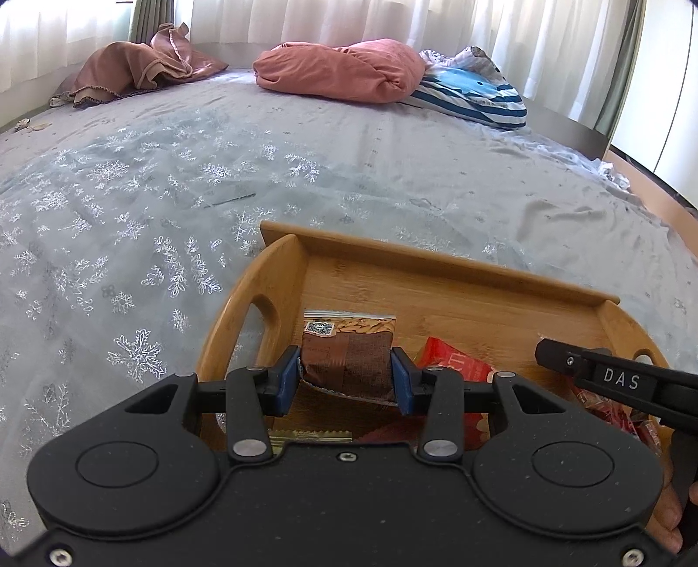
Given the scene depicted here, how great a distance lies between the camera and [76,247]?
0.692ft

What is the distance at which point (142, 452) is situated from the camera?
5.0cm

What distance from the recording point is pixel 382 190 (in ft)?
1.183

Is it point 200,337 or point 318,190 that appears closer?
point 200,337

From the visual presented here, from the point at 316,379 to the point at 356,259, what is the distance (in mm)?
127

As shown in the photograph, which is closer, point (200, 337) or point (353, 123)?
point (200, 337)

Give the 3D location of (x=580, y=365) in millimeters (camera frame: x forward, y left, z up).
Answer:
(145, -132, -51)

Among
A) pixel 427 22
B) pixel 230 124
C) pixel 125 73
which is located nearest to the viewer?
pixel 230 124

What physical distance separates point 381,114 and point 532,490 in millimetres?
831

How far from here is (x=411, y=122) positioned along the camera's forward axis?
0.738 m

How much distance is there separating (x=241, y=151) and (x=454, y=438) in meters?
0.432

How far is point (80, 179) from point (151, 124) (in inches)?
8.36

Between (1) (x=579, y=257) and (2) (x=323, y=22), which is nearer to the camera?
(1) (x=579, y=257)

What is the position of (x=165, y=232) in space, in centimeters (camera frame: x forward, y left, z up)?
(23.6, 14.9, 3.5)

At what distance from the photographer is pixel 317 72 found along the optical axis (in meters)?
0.768

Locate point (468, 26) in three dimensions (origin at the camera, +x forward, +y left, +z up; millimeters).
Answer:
(1067, -542, 1111)

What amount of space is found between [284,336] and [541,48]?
1657 mm

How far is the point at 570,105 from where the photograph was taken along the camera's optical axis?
1179 mm

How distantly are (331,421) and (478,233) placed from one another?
0.865 feet

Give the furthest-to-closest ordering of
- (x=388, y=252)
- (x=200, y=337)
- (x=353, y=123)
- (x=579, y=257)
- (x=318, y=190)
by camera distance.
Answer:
(x=353, y=123) → (x=579, y=257) → (x=318, y=190) → (x=388, y=252) → (x=200, y=337)

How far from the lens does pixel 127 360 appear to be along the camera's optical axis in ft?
0.503

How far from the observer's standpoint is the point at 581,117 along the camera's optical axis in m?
1.192

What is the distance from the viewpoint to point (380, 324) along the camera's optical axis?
158 millimetres
